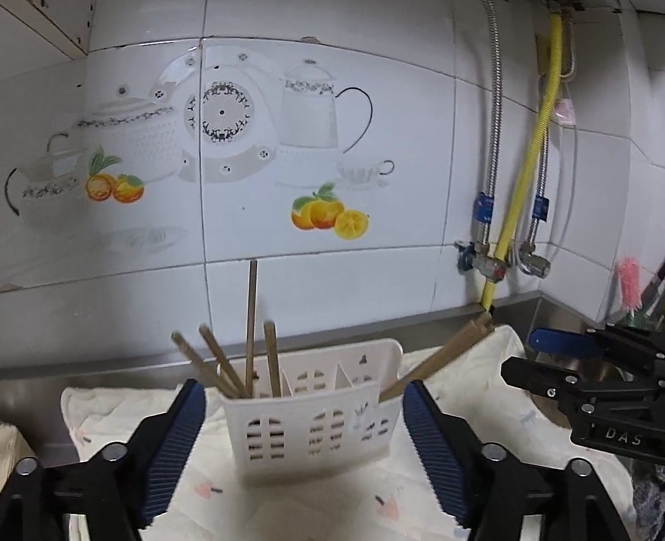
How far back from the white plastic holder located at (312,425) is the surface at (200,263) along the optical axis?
5.3 cm
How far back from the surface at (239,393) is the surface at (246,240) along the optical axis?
9.2 cm
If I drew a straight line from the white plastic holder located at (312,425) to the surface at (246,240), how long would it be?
20.9 cm
